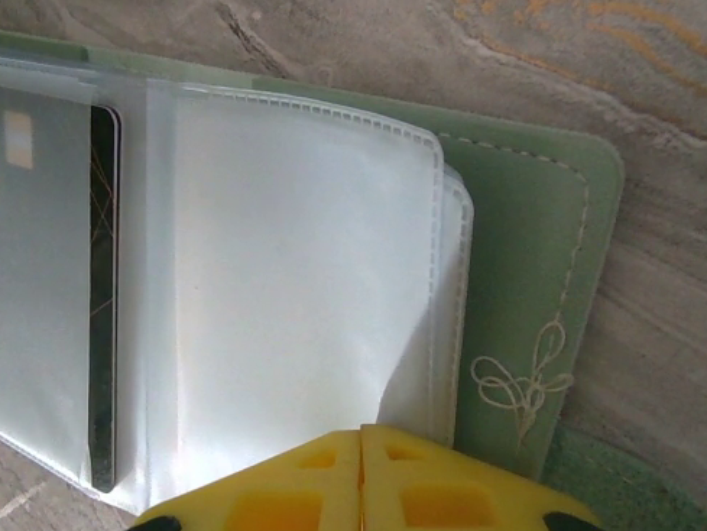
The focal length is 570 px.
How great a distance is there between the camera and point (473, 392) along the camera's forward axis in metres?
0.09

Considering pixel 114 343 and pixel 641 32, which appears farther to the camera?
pixel 114 343

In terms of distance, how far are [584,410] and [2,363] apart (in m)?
0.13

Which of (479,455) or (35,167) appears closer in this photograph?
(479,455)

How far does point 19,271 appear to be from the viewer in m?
0.12

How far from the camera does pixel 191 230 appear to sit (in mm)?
103

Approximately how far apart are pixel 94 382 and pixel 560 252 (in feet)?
0.33

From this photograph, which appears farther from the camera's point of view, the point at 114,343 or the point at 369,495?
the point at 114,343

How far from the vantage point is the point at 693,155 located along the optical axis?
0.07 meters

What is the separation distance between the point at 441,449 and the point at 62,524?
0.419 feet

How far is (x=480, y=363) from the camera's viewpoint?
0.284ft

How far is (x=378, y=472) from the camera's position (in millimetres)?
75

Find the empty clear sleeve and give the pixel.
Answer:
(298, 282)

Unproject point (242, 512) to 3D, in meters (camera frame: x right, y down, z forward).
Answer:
(-0.014, 0.031, 0.071)

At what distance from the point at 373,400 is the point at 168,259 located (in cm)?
4.7

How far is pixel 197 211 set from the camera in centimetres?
10.1

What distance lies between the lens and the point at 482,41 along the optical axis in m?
0.08

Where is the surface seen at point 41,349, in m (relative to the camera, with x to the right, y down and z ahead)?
(-0.070, 0.019, 0.128)
